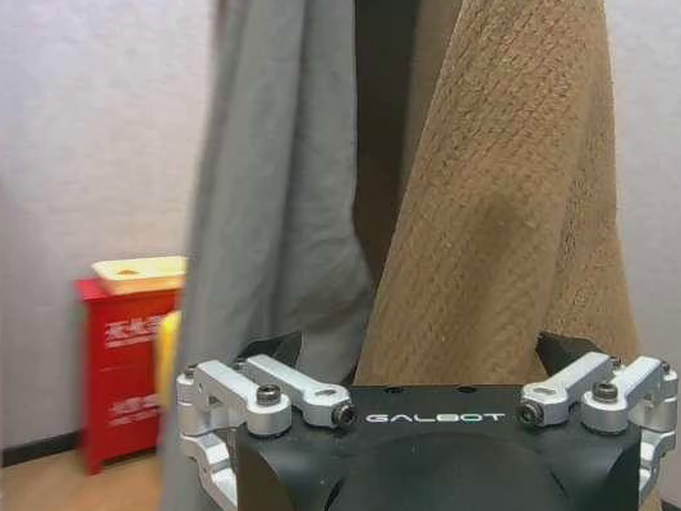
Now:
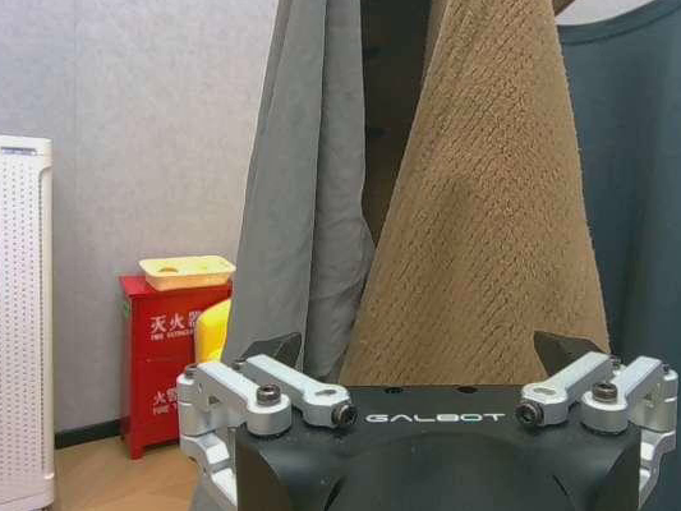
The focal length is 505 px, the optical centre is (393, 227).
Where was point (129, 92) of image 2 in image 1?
[82, 82]
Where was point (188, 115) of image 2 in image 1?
[148, 107]
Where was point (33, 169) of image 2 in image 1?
out of view
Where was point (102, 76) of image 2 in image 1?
[52, 64]
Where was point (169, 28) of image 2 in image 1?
[125, 14]
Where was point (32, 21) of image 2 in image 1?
out of view
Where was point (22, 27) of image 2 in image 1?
out of view
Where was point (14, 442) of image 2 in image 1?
out of view
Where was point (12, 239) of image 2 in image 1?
out of view
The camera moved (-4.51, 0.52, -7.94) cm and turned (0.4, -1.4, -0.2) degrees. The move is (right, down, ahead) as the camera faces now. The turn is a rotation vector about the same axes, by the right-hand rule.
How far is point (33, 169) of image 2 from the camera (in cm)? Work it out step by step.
In image 1: out of view, so can't triangulate
Depth by eye: about 111.4 cm
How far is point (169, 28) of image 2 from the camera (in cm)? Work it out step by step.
In image 1: (125, 14)
Lens distortion: small
Corrected for the turn = (125, 14) rotated by (-0.4, 1.4, 0.2) degrees = (142, 20)
Disparity in x = 142 - 169 = -27 px
Pixels from centre = 142 - 393 = -251 px
Depth = (focal length * move right - pixels from centre * move ahead) / disparity = (505 * (-4.51) - (-251) * (-7.94)) / (-27) = (-2277.55 - 1992.94) / (-27) = -4270.49 / (-27) = 158.2 cm
